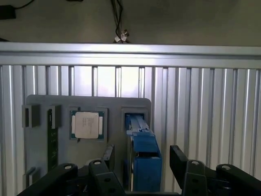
Tell me if the disk at [142, 152] is nearer to the camera than 5 centimetres. Answer: no
The grey holder plate at [118, 105] to the square CPU chip at [86, 124], how far, in centimeters? Answer: I'd say 5.9 centimetres.
Along the camera's depth axis, how much farther is the point at [176, 32] than the point at [171, 114], in centimeters? Answer: Roughly 78.4 centimetres.
Depth to the square CPU chip at [86, 124], please. Measure in centimeters. Answer: 25.2 centimetres from the camera.
